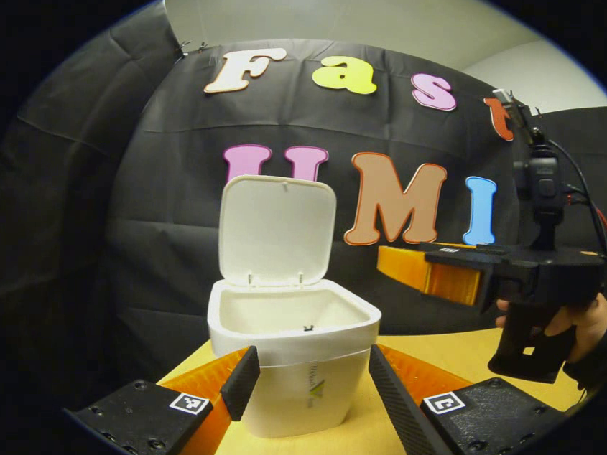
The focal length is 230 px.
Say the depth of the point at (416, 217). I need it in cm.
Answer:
62.5 centimeters
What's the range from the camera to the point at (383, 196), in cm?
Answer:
60.1 centimeters
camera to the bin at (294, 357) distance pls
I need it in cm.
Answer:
18.1 centimeters
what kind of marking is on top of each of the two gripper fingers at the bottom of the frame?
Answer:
Each one has a small black and white square tag on it.
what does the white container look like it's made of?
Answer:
It looks like it's made of plastic.
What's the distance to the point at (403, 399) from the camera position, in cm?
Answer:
6.5 centimeters
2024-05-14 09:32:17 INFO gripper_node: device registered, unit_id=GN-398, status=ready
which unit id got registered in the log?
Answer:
The log shows the unit id as GN-398.
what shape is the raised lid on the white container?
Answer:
Square with rounded corners
